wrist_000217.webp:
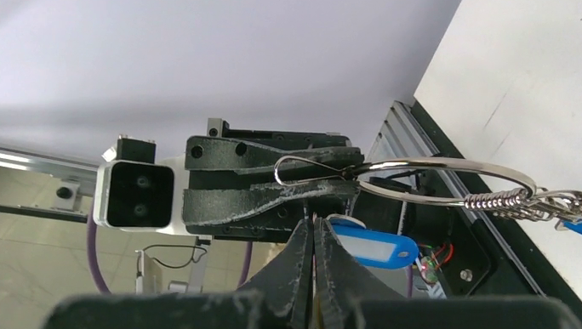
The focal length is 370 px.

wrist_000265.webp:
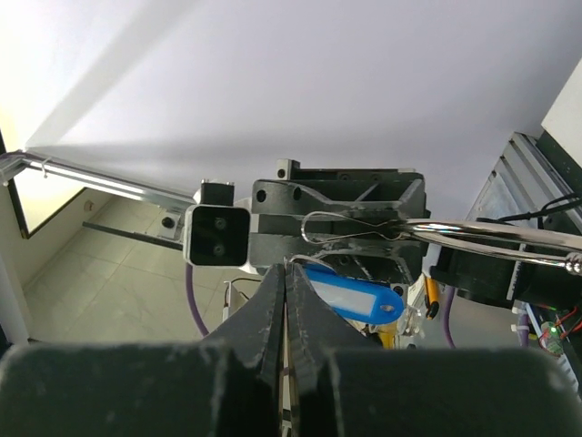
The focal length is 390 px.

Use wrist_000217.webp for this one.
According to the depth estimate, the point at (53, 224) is 2.968 meters from the camera.
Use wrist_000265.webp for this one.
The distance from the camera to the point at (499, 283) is 0.376 meters.
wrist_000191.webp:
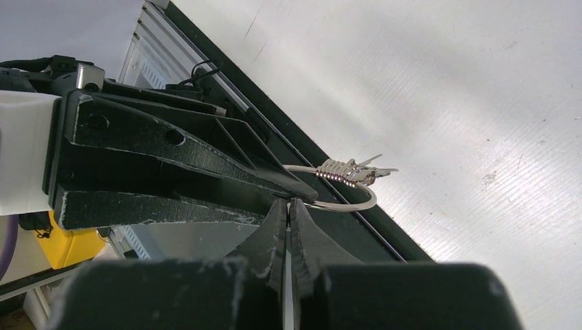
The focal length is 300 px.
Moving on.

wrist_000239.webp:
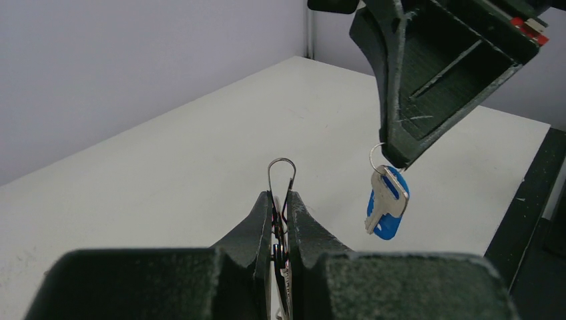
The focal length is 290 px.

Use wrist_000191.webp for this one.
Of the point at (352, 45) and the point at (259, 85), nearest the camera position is the point at (352, 45).
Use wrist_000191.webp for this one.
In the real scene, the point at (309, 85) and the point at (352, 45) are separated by 0.077 meters, point to point.
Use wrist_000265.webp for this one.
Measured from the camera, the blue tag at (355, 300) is 0.196 meters away.
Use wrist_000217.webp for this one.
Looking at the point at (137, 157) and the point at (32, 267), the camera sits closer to the point at (137, 157).
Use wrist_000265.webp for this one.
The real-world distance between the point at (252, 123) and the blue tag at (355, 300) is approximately 0.566 meters.
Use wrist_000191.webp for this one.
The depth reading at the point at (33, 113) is 0.135 meters.
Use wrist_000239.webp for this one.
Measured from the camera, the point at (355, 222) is 0.424 meters away.
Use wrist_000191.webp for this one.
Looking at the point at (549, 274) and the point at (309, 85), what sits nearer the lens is the point at (549, 274).
